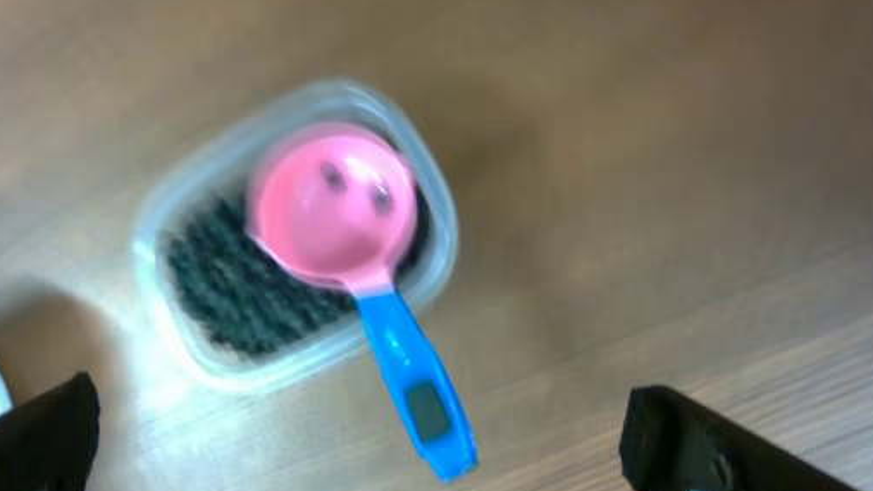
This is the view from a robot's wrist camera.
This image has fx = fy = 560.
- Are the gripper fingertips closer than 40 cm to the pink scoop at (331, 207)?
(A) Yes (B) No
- (A) Yes
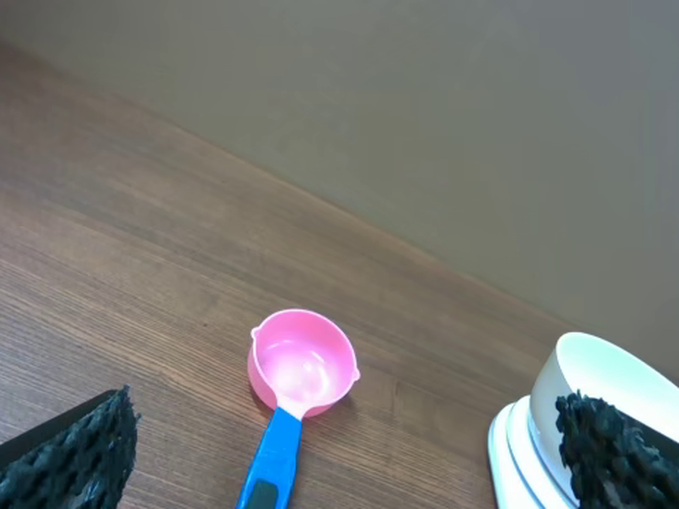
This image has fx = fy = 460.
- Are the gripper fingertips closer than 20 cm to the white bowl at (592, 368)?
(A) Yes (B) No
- (B) No
